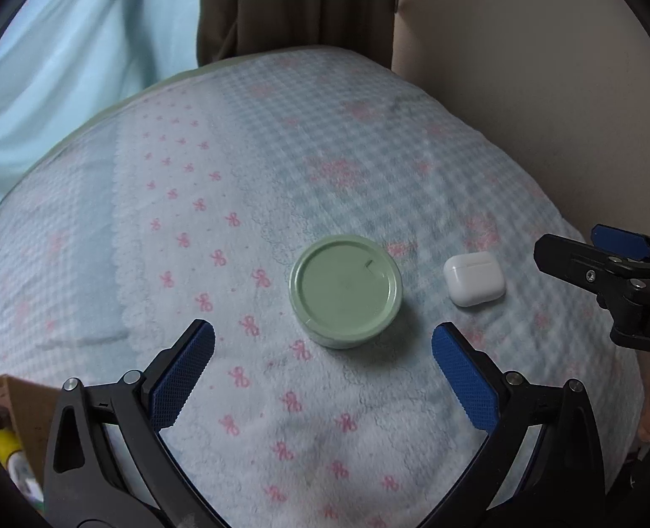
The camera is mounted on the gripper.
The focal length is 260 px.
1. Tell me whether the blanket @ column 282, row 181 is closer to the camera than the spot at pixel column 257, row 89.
Yes
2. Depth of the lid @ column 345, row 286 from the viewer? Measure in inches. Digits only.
6.0
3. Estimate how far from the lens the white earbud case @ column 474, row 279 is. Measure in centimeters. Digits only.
17.7
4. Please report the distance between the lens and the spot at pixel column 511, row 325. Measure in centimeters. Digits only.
17.5
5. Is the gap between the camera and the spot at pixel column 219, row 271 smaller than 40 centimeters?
Yes
